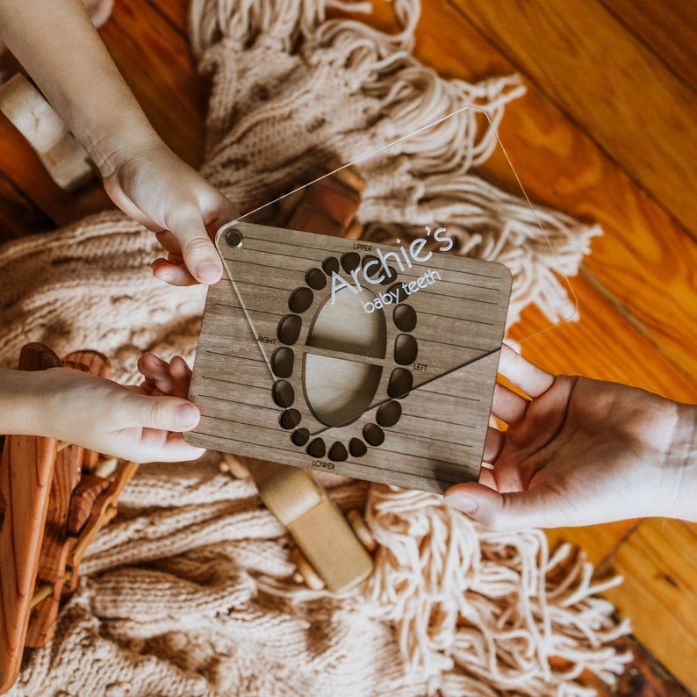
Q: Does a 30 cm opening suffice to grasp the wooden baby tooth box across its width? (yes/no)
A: yes
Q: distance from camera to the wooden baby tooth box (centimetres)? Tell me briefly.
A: Somewhere near 50.7 cm.
